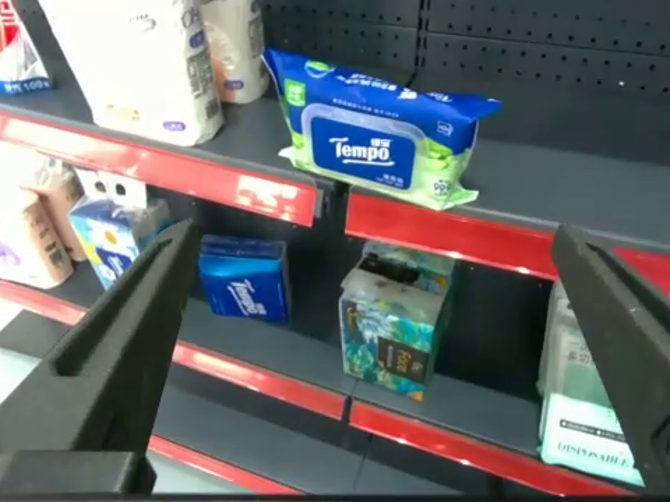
Prompt: Now determine: the blue wipes pack at [378, 133] or the teal box at [390, 328], which is farther from the camera? Return JSON.
Response: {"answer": "teal box"}

Prompt: I need to know: is the white-green box at [591, 405] nearer the camera than point [399, 148] is? Return JSON.
Response: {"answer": false}

Prompt: i need the depth for point [598, 458]
I need it in cm. Return JSON.
Response: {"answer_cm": 59.0}

Prompt: From this vantage point, how far off is point [345, 198]? I need it in cm. Return JSON.
Response: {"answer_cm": 47.4}

